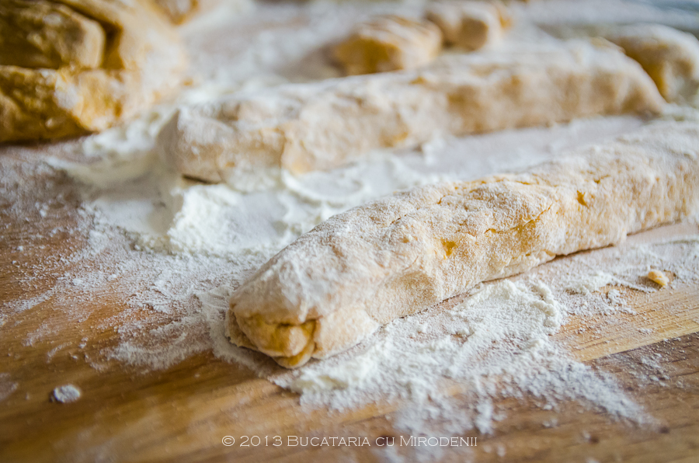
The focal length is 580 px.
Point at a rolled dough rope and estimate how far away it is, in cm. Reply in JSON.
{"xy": [403, 107], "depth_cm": 20.0}
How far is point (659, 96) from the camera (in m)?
0.218
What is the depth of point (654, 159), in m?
0.170
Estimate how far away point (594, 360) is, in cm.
13.8
